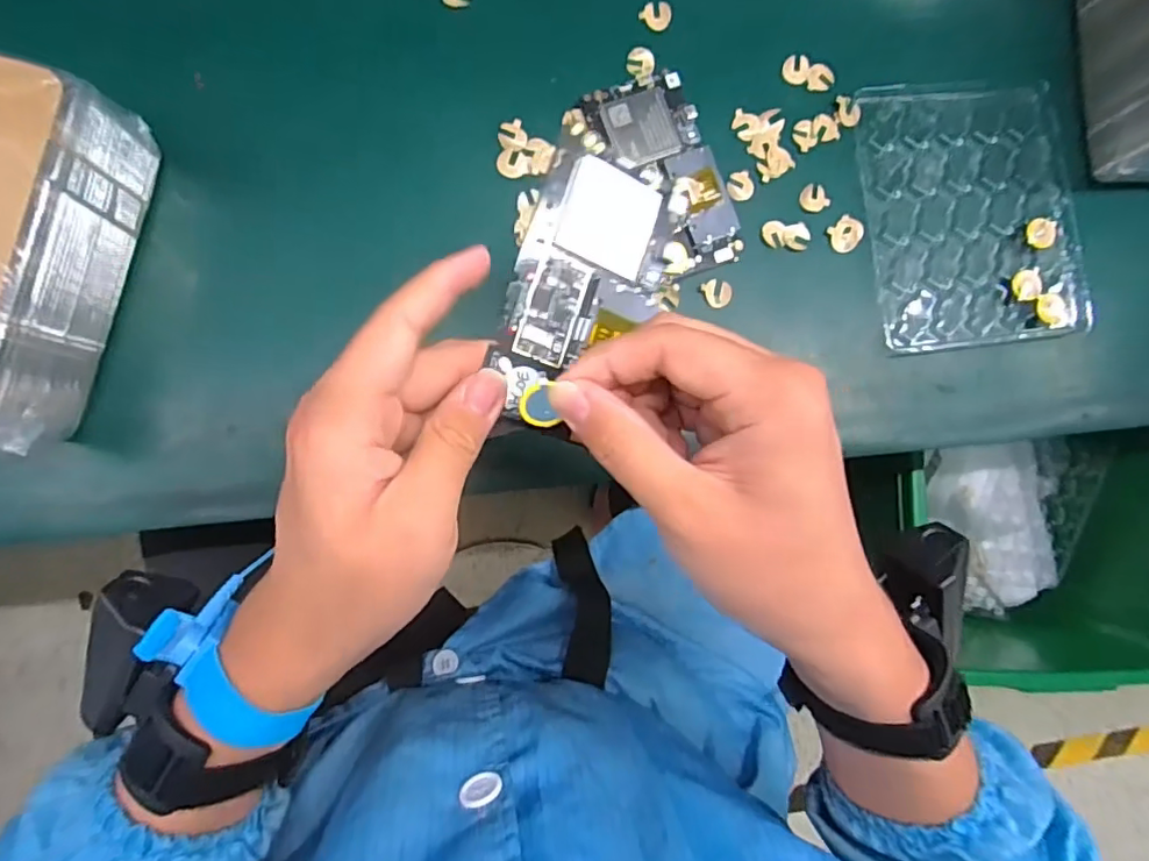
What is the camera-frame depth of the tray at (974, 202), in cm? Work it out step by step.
Edges: (974, 85), (974, 347)
Physical size across the line of sight ≈ 17.3 cm
Size in the image = 347 − 85 = 262 px
Focal length ≈ 650 px
Depth = focal length × physical size ÷ size in the image = 650 × 17.3 ÷ 262 = 42.9 cm
